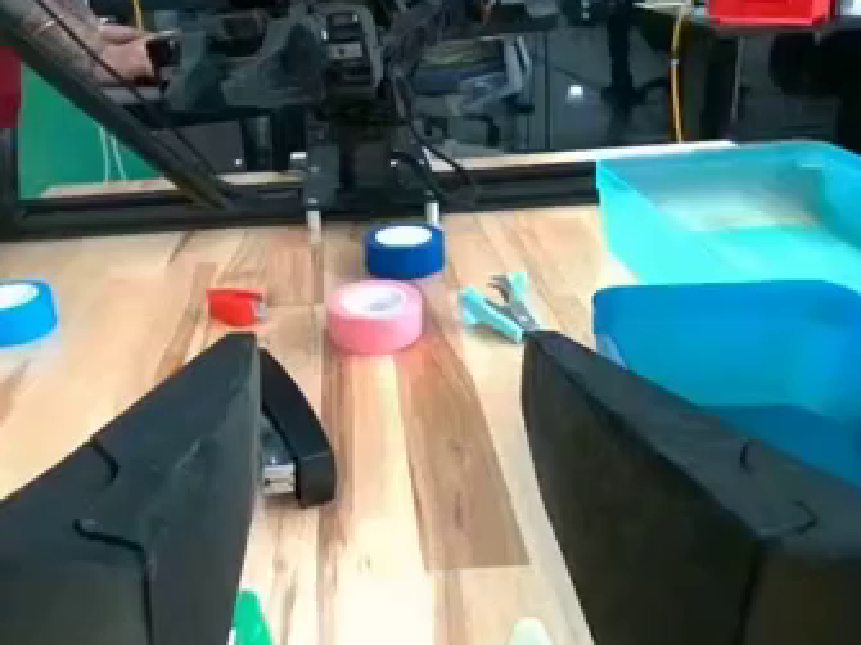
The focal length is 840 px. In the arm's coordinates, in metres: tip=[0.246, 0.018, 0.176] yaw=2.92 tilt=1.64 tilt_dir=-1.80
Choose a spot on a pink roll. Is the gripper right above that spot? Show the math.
Pink roll: pixel (373, 309)
Going straight down, the gripper lands: below the image
Error right in the image ≈ 0.005 m
Error up in the image ≈ 0.401 m
Image right, in the arm's axes = (cos(yaw), sin(yaw)) = (cos(2.92), sin(2.92)) = (-0.976, 0.220)
Image up, in the arm's axes = (-sin(yaw), cos(yaw)) = (-0.220, -0.976)
Move = error right * image right + error up * image up = 0.005 * (-0.976, 0.220) + 0.401 * (-0.220, -0.976) = (-0.093, -0.390) m
New position = tip + move = (0.246, 0.018) + (-0.093, -0.390) = (0.153, -0.372) m
Distance to move = sqrt((-0.093)^2 + (-0.390)^2) = 0.401 m
Lined up (within 0.02 m)? 0.401 >= 0.02, so no
